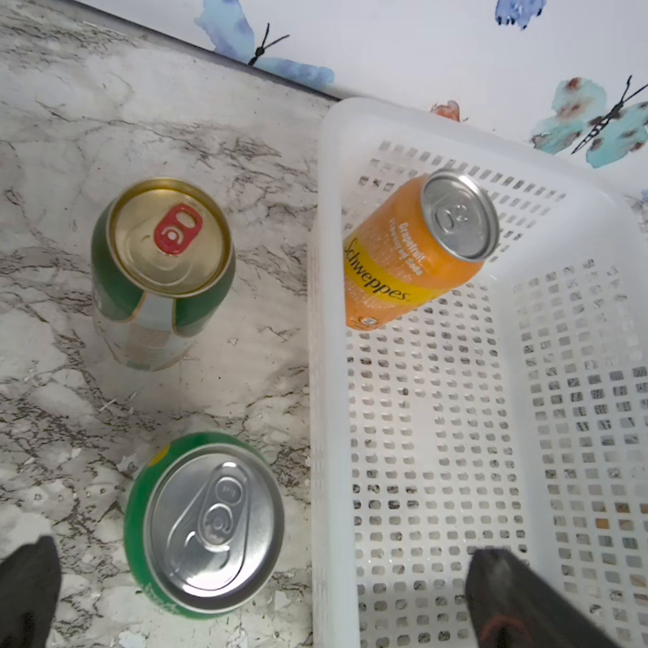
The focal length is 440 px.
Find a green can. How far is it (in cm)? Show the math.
Position in the image: (205, 521)
Opposite edges: (124, 525), (284, 525)
Size in the image = 284 − 124 = 160 px
Actual size ≈ 5.8 cm
Distance = focal length × actual size / size in the image = 440 × 5.8 / 160 = 15.9 cm
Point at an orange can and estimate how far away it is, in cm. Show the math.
Position in the image: (424, 241)
Opposite edges: (387, 200), (437, 297)
Size in the image = √((437 − 387)² + (297 − 200)²) = 109 px
Actual size ≈ 5.9 cm
Distance = focal length × actual size / size in the image = 440 × 5.9 / 109 = 23.8 cm
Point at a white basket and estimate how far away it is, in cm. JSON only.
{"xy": [503, 417], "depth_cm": 36.3}
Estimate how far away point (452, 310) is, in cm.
37.8
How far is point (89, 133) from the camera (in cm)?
31.6
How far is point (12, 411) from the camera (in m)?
0.250
